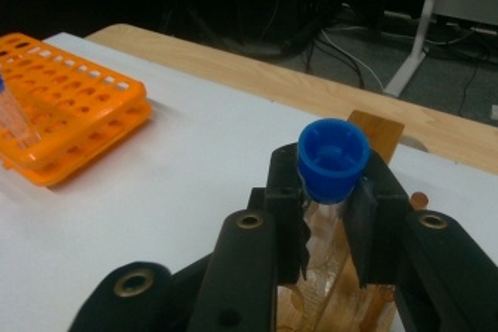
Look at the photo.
Measured across, the blue cap comes to 1.8cm.
Measured from the camera, the blue cap is 8.9cm away.
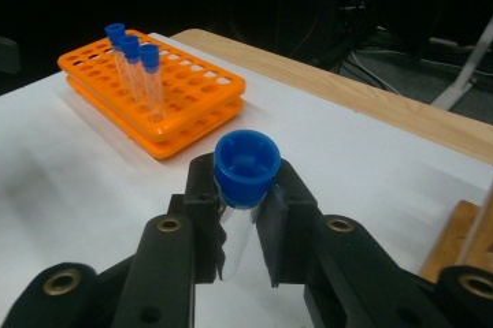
Measured from the camera, the blue cap is 8.6cm away.
